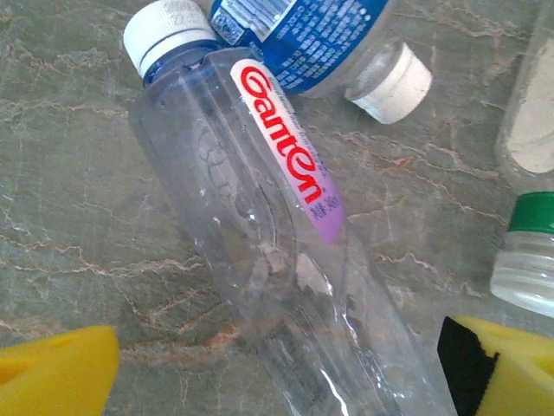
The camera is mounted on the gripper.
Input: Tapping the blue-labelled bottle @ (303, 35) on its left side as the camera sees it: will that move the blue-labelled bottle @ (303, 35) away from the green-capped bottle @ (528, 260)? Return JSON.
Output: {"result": "no"}
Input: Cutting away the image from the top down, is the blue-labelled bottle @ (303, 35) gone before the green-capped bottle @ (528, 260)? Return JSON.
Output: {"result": "yes"}
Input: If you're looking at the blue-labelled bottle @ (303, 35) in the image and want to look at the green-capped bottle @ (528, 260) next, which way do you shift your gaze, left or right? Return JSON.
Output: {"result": "right"}
